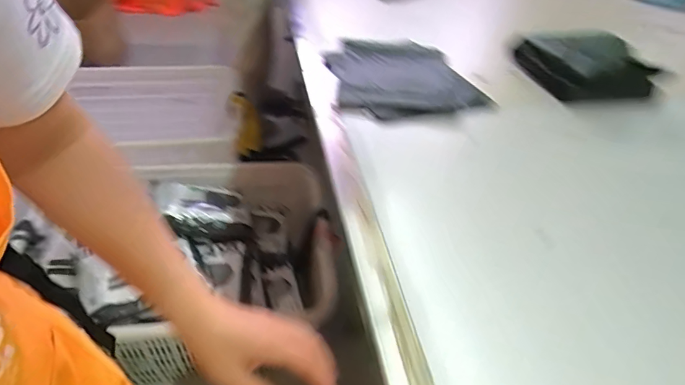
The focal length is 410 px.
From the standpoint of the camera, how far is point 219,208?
45.97 inches

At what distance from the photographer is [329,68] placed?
948mm

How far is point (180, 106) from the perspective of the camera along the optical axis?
6.042ft

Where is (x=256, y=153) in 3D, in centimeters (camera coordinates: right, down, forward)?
(-38.4, -17.5, 180.5)

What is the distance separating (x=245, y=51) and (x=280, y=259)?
877mm

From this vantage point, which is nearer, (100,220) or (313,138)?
(100,220)

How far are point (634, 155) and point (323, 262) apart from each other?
76.6 cm

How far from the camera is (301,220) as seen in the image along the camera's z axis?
139.0 centimetres

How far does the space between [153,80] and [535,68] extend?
1.651 metres

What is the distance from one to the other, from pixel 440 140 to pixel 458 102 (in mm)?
96

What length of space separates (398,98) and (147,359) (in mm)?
873

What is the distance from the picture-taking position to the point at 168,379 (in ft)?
3.660

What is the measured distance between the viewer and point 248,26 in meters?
1.573

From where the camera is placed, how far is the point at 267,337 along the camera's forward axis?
36.3 centimetres

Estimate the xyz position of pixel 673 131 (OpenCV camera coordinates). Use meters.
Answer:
(0.645, -0.119, 0.792)

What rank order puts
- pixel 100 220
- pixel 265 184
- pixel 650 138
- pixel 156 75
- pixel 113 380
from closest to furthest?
pixel 100 220 → pixel 113 380 → pixel 650 138 → pixel 265 184 → pixel 156 75

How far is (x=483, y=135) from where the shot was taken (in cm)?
81.3

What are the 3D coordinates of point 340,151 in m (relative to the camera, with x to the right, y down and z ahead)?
(-0.003, -0.071, 0.711)

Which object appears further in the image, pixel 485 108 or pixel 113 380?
pixel 485 108

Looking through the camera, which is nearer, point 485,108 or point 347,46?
point 485,108

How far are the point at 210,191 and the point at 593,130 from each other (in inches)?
39.40

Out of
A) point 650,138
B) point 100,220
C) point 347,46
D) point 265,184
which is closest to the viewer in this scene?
point 100,220

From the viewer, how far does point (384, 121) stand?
0.807 meters
